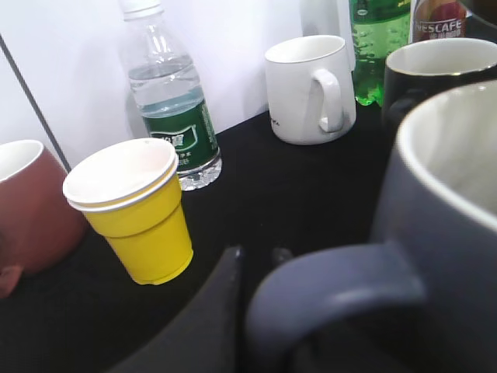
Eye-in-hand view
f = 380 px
Question: What's the white mug @ <308, 90>'s width, in millimeters? Leave out the unit.
Answer: 87

Question: How far into the scene is the green soda bottle @ <378, 40>, counting from the camera, in millimeters? Leave out the unit.
Answer: 402

Question: What's the camera depth reading for the white mug @ <308, 90>, in millimeters? Leave out the unit.
Answer: 360

